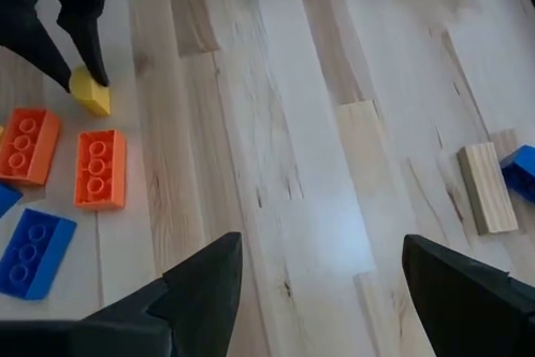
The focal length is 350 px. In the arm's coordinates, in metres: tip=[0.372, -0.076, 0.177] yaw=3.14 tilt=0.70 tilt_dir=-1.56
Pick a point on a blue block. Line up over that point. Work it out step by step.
Blue block: pixel (43, 233)
Where the gripper would land: (309, 286)
Gap right in the image: about -0.211 m
Gap up in the image: about 0.039 m
Image right, in the arm's axes = (cos(yaw), sin(yaw)) = (cos(3.14), sin(3.14)) = (-1.000, 0.002)
Image up, in the arm's axes = (-sin(yaw), cos(yaw)) = (-0.002, -1.000)
Move = gap right * image right + gap up * image up = -0.211 * (-1.000, 0.002) + 0.039 * (-0.002, -1.000) = (0.211, -0.039) m
New position = tip + move = (0.372, -0.076) + (0.211, -0.039) = (0.583, -0.115) m
Length of the move = sqrt(0.211^2 + (-0.039)^2) = 0.215 m
Already lined up (within 0.02 m)? 0.215 >= 0.02, so no
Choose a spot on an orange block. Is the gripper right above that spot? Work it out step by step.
Orange block: pixel (100, 166)
Where the gripper would land: (309, 286)
Gap right in the image: about -0.172 m
Gap up in the image: about 0.096 m
Image right, in the arm's axes = (cos(yaw), sin(yaw)) = (cos(3.14), sin(3.14)) = (-1.000, 0.002)
Image up, in the arm's axes = (-sin(yaw), cos(yaw)) = (-0.002, -1.000)
Move = gap right * image right + gap up * image up = -0.172 * (-1.000, 0.002) + 0.096 * (-0.002, -1.000) = (0.172, -0.096) m
New position = tip + move = (0.372, -0.076) + (0.172, -0.096) = (0.544, -0.172) m
Length of the move = sqrt(0.172^2 + (-0.096)^2) = 0.197 m
Lined up (within 0.02 m)? 0.197 >= 0.02, so no
